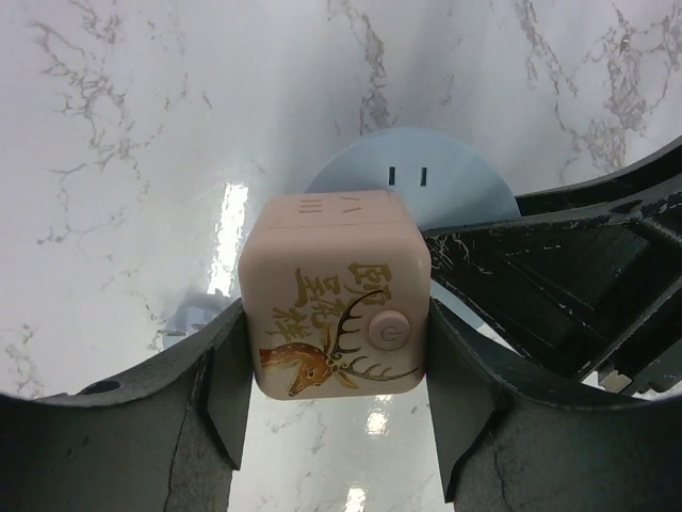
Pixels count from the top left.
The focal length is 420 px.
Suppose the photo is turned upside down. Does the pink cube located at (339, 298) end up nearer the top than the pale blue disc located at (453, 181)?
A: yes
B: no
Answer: A
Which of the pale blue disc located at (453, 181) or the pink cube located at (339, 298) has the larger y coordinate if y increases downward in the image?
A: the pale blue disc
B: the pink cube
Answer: B
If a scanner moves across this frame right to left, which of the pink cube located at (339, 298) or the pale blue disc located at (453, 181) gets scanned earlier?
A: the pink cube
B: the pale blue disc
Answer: B
